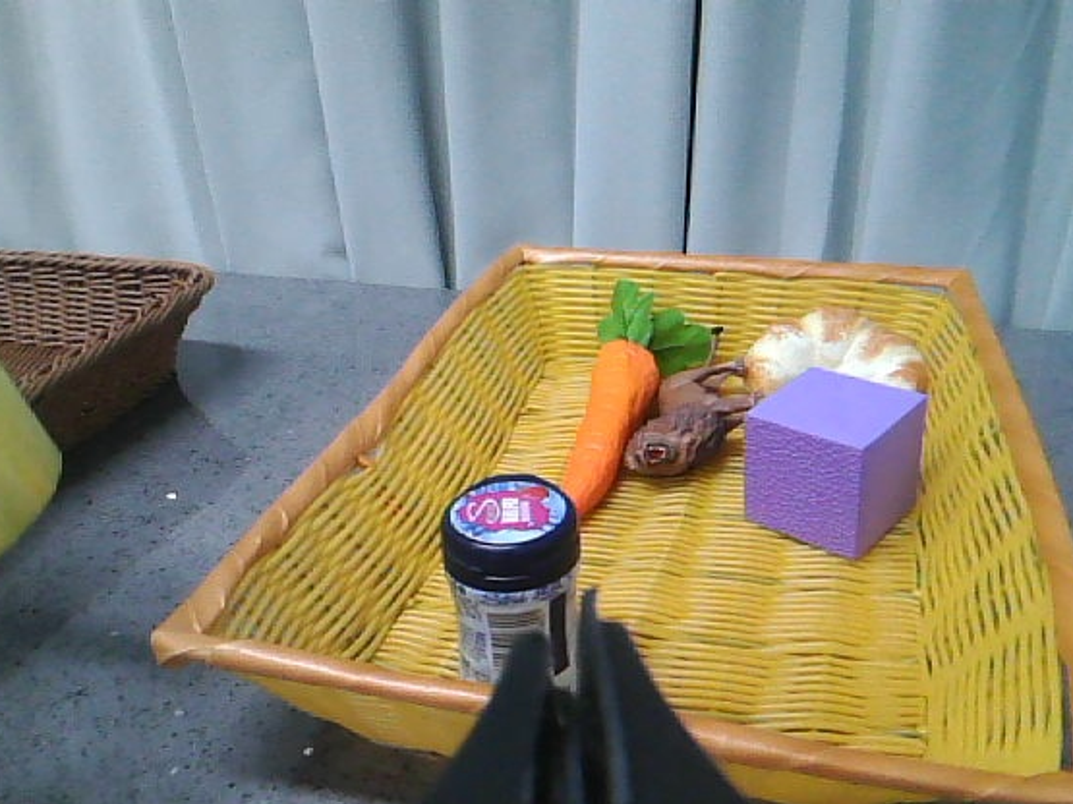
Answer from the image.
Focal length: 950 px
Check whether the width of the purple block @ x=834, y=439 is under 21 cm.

yes

